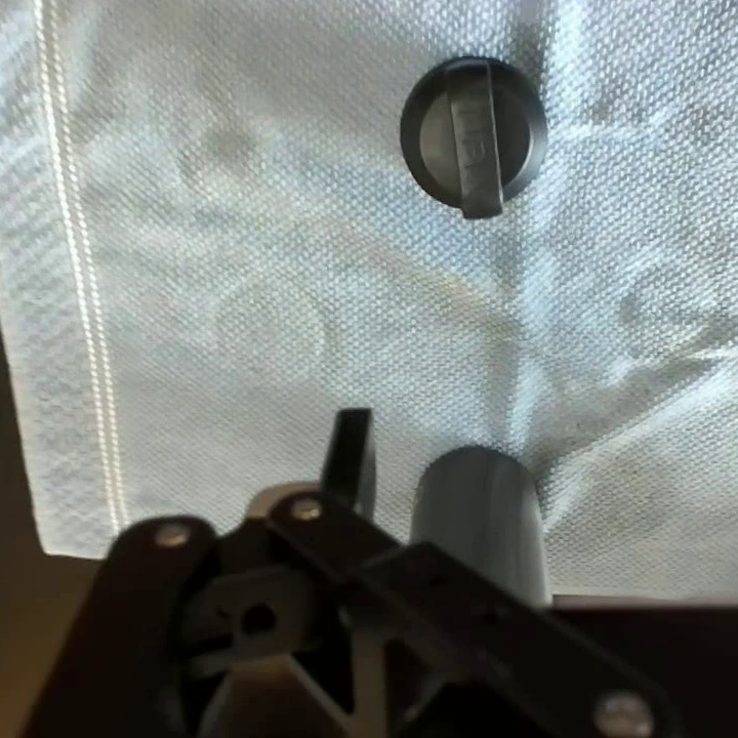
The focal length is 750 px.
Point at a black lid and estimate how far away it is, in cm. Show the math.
Location: (472, 106)
Endpoints: (421, 187), (525, 79)
Apparent size = sqrt((525 - 421)**2 + (187 - 79)**2) = 150 px
Actual size ~ 7.3 cm
Depth = focal length * actual size / apparent size = 750 * 7.3 / 150 = 36.5 cm
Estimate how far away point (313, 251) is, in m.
0.455
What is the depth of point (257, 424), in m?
0.504
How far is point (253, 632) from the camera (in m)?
0.115
